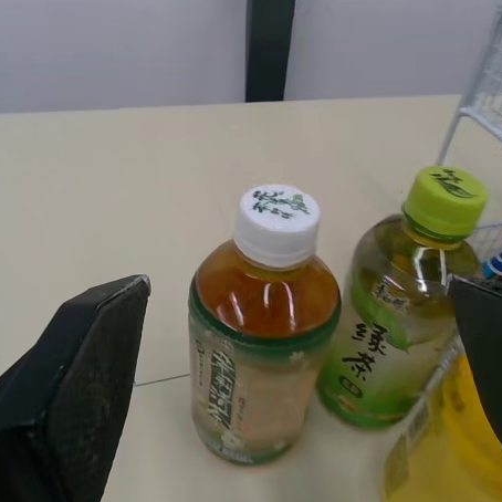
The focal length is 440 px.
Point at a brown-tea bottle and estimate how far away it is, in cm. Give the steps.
Pixel: (263, 324)
Opposite edges: (189, 300), (327, 346)
Span in the image = sqrt((327 - 189)**2 + (346 - 300)**2) = 145 px
Real span ~ 5.9 cm
Depth = focal length * real span / span in the image = 440 * 5.9 / 145 = 17.9 cm
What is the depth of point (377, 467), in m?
0.24
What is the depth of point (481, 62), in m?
0.22
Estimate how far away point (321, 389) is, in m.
0.26
